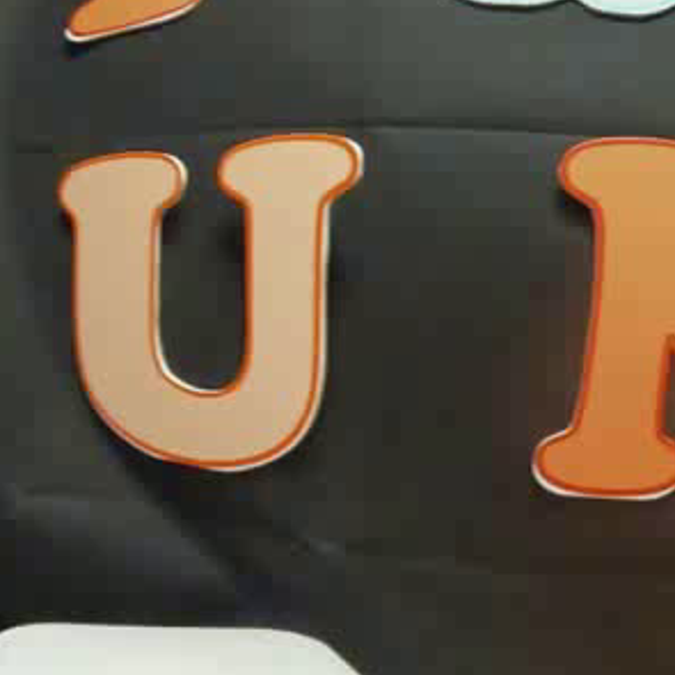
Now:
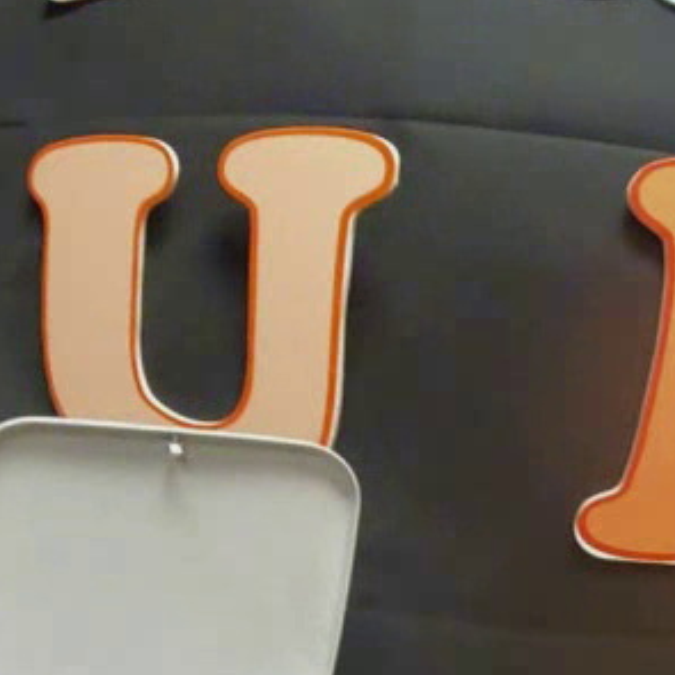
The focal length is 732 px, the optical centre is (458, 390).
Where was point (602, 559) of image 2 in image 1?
[561, 495]
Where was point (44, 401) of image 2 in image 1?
[76, 383]
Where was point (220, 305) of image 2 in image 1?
[223, 291]
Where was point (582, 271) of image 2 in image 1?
[531, 243]
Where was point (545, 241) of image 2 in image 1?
[493, 219]
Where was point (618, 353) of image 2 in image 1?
[562, 311]
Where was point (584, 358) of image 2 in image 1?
[532, 316]
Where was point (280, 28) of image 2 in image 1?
[266, 56]
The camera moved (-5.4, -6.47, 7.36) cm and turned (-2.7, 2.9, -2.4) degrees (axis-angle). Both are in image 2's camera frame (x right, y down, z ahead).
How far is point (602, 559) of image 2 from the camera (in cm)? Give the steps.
Same point in image 1: (561, 495)
Lens distortion: too large to triangulate
Estimated depth: about 50.5 cm
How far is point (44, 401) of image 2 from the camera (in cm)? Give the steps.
Same point in image 1: (76, 383)
Lens distortion: too large to triangulate
Estimated depth: about 54.9 cm
